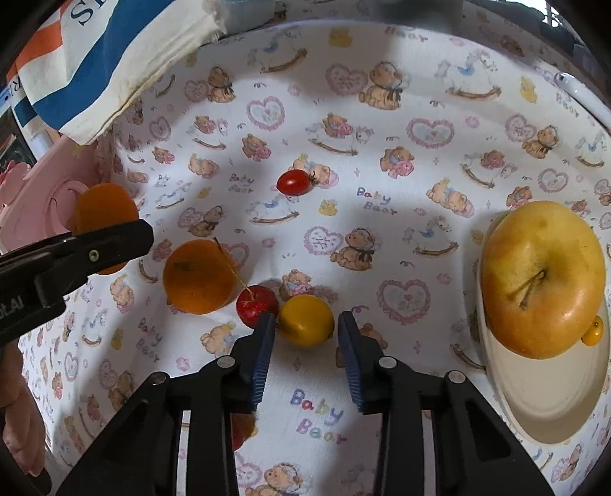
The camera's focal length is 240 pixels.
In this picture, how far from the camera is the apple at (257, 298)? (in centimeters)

13.1 cm

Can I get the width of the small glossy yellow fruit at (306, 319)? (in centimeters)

2.9 cm

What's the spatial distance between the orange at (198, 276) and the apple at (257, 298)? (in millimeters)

38 mm

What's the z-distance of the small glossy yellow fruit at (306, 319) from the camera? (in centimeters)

11.4 cm

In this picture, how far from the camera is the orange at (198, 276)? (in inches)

5.0 in

